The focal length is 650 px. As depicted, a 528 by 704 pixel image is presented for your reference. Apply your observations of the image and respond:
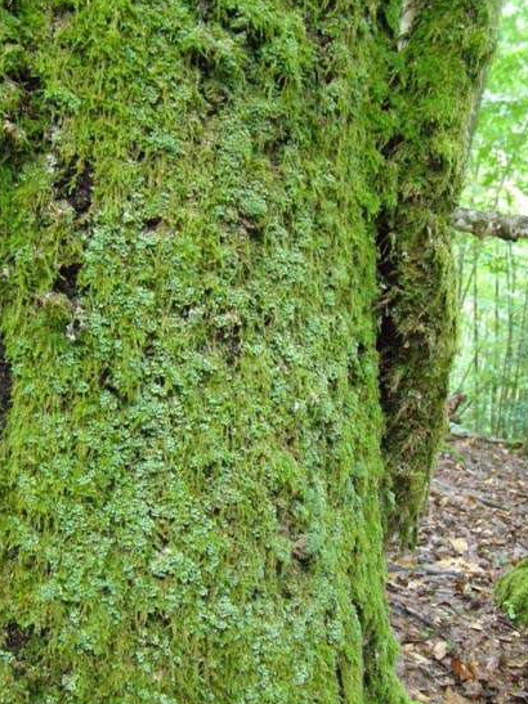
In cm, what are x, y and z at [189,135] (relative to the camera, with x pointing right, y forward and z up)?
(-17, 154, 51)

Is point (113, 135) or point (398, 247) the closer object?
point (113, 135)

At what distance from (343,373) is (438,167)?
0.77m

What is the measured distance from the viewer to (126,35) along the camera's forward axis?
1.50 metres

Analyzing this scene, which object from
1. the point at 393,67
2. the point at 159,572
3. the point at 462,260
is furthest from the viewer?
the point at 462,260

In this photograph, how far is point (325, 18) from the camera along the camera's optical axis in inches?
69.5

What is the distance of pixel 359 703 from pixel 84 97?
5.49 feet

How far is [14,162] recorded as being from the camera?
4.93ft

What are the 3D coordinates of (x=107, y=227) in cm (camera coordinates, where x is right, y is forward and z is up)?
(-35, 147, 28)

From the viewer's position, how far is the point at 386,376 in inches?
84.5

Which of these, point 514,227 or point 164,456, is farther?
point 514,227

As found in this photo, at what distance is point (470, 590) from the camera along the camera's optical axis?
5.20m

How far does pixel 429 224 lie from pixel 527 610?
3.76m

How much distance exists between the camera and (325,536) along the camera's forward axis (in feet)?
5.61

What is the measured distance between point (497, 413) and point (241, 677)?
650 inches

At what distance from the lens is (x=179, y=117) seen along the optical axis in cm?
153

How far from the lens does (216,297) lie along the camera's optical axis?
155cm

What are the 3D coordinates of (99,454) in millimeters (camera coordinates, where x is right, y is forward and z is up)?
(-363, 1436, -228)

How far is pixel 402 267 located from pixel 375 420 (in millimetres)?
497

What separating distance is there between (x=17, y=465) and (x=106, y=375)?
0.28 metres

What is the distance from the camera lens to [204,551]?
1473 mm

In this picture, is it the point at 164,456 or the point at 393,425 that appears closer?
the point at 164,456

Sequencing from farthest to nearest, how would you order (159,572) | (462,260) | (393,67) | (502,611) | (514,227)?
(462,260)
(502,611)
(514,227)
(393,67)
(159,572)
